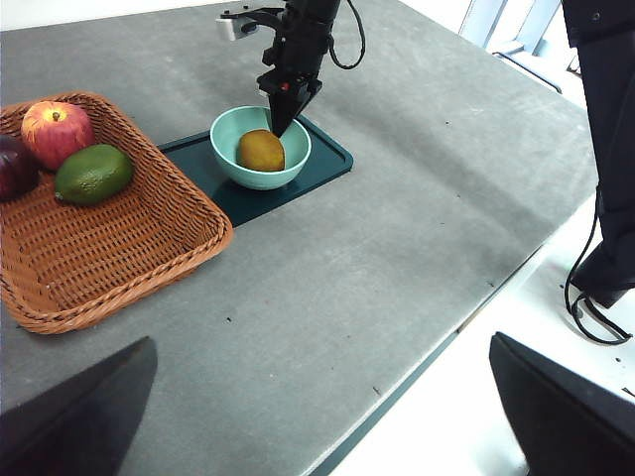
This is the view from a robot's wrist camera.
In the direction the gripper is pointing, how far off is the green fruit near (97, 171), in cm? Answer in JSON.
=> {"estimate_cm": 35.3}
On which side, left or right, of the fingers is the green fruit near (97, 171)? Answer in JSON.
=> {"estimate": "left"}
